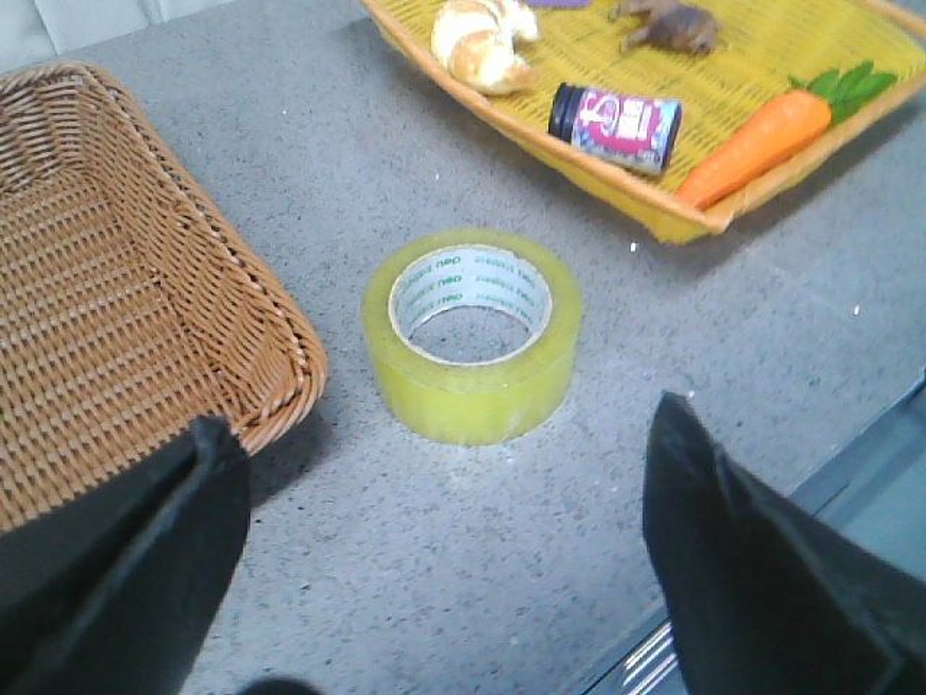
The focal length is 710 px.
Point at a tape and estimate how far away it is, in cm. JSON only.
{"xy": [489, 401], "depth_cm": 32.6}
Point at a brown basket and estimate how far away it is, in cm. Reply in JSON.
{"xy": [146, 322], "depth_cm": 39.6}
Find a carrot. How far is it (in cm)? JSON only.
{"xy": [789, 122], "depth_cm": 44.9}
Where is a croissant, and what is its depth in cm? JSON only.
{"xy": [473, 35], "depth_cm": 51.1}
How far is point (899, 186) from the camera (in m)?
0.473
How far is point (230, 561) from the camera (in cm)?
9.8
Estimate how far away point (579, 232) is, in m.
0.453
